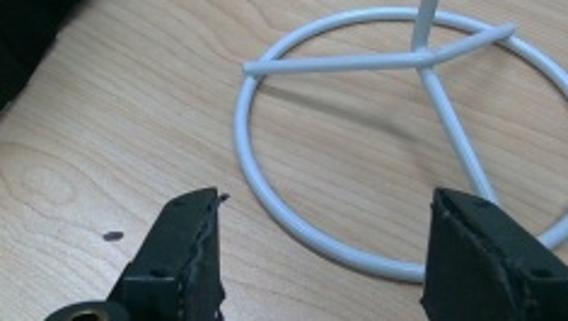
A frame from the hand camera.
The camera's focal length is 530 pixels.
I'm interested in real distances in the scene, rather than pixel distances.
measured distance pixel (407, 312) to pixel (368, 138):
6.9 cm
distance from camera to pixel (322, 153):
19.4 cm
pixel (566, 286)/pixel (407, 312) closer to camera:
pixel (566, 286)
